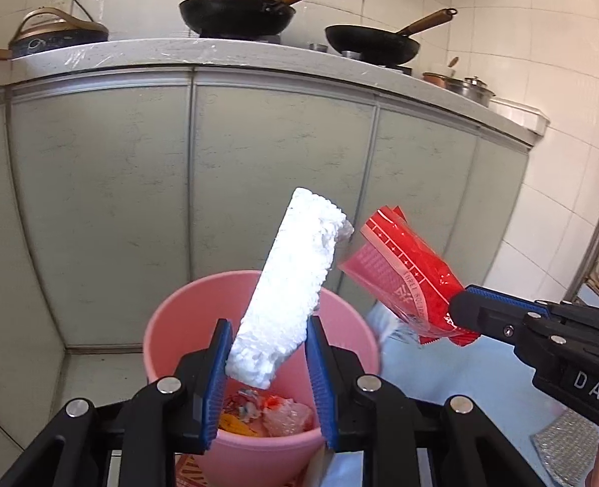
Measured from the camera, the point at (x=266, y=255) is 72.0 centimetres away.
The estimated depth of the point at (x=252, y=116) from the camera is 55.4 centimetres.
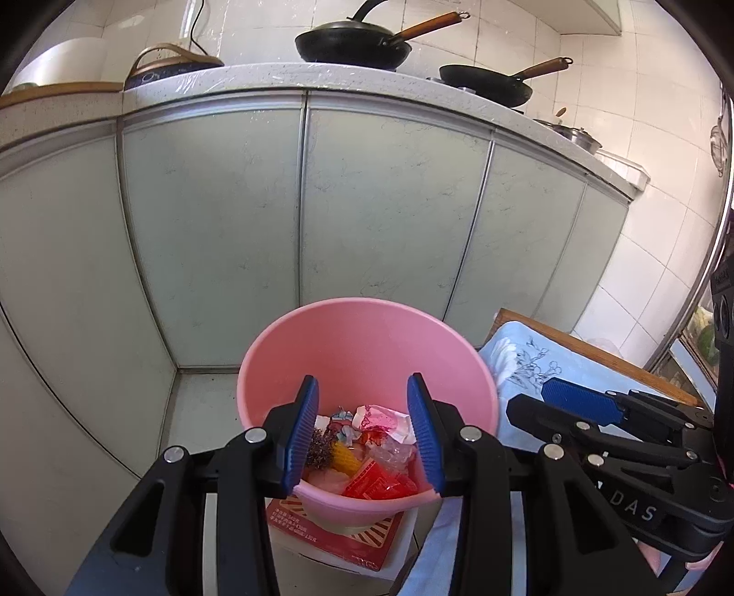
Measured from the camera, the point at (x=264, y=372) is 24.3 centimetres away.
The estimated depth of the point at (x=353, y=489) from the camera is 27.9 centimetres.
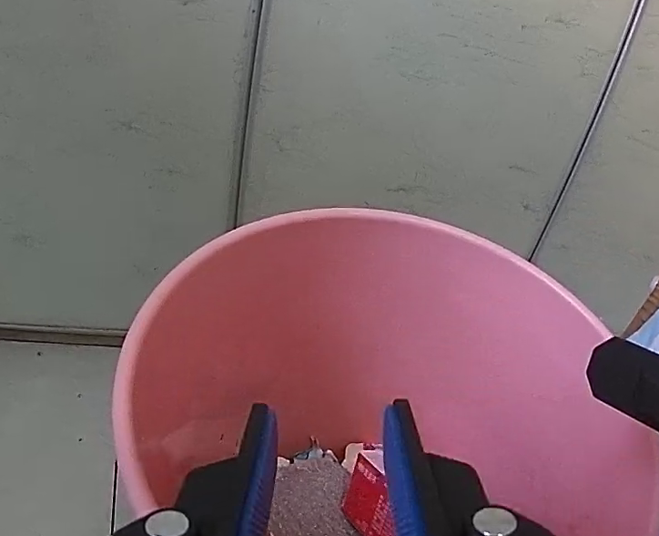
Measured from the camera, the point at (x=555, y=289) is 26.6 centimetres away.
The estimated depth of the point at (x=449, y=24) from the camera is 50.7 centimetres.
